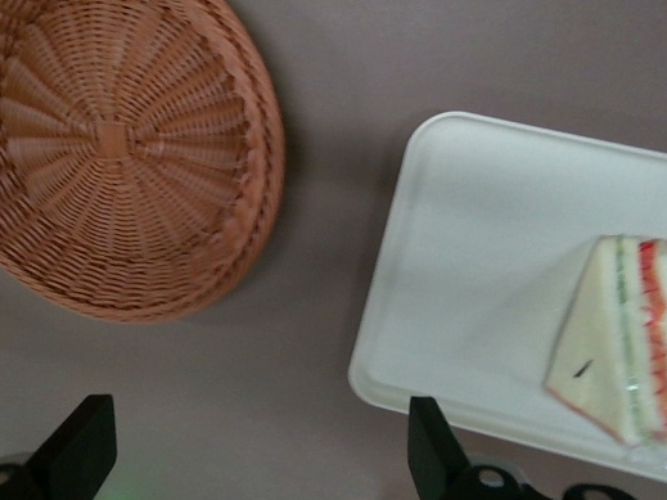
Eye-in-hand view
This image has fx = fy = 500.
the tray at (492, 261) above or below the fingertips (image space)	above
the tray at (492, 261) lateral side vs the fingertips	right
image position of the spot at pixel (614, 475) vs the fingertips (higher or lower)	lower
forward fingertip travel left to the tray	23 centimeters
